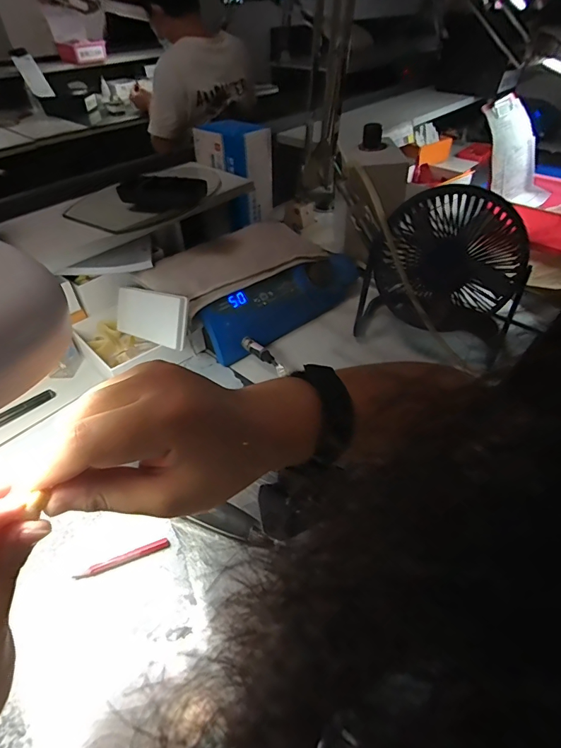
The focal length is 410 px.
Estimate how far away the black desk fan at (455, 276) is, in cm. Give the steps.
Edges: (486, 189), (486, 368)
Actual size parallel to the image plane ≈ 22.3 cm
Size in the image = 368 − 189 = 179 px
Distance from the camera = focal length × actual size ÷ size in the image = 410 × 22.3 ÷ 179 = 51.1 cm
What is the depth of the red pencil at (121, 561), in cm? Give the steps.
Edges: (73, 578), (170, 541)
Actual size parallel to the image plane ≈ 8.8 cm
Size in the image = √((170 − 73)² + (578 − 541)²) = 104 px
Distance from the camera = focal length × actual size ÷ size in the image = 410 × 8.8 ÷ 104 = 34.7 cm
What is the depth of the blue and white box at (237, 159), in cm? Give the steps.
Edges: (237, 121), (237, 228)
Actual size parallel to the image plane ≈ 18.5 cm
Size in the image = 228 − 121 = 107 px
Distance from the camera = focal length × actual size ÷ size in the image = 410 × 18.5 ÷ 107 = 70.9 cm
